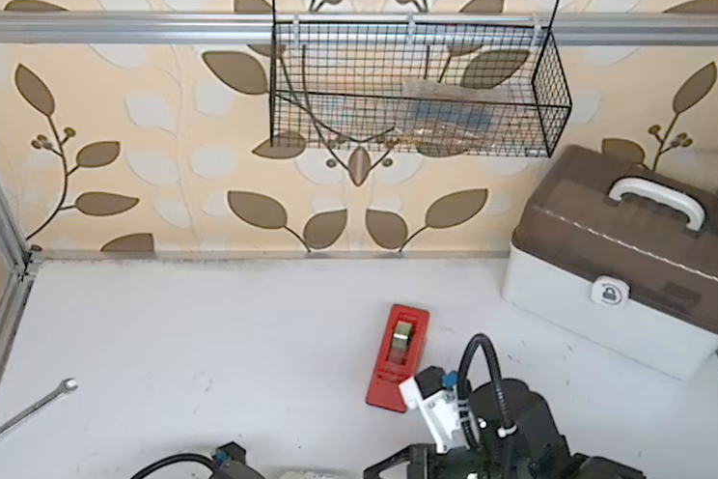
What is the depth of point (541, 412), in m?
0.62
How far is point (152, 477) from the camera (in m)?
0.84
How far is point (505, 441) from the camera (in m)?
0.62
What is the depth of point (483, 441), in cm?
64.6
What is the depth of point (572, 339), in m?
1.11
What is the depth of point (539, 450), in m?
0.63
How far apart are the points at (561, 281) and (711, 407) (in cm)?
29.2
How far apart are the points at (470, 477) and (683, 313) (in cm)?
46.8
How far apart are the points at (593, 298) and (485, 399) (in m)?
0.44
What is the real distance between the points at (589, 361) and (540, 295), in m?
0.14
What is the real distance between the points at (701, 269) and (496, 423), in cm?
47.0
